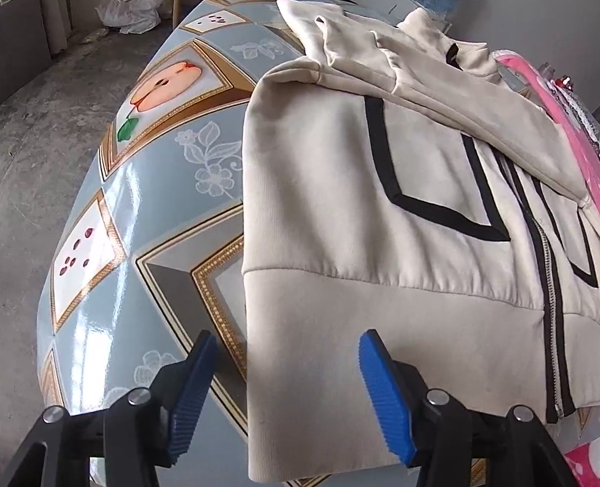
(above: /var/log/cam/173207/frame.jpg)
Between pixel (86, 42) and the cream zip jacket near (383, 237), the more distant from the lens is pixel (86, 42).
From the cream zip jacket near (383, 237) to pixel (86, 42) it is 148 cm.
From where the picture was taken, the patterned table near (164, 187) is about 15 cm away.
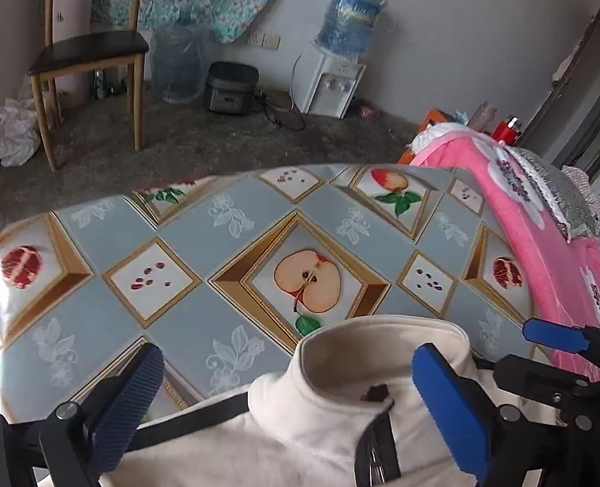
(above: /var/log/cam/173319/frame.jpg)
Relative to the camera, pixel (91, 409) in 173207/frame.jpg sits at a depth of 9 cm.
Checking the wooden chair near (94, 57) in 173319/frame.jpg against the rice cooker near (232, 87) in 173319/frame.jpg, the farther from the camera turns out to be the rice cooker.
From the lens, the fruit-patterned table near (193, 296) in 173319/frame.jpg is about 24 cm away.
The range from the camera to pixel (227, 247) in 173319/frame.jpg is 28 cm.
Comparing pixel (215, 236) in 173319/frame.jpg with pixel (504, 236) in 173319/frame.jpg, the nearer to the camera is pixel (215, 236) in 173319/frame.jpg.
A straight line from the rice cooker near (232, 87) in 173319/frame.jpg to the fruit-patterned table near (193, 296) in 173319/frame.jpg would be 117 cm long.
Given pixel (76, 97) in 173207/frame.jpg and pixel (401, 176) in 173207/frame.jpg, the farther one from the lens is pixel (76, 97) in 173207/frame.jpg.
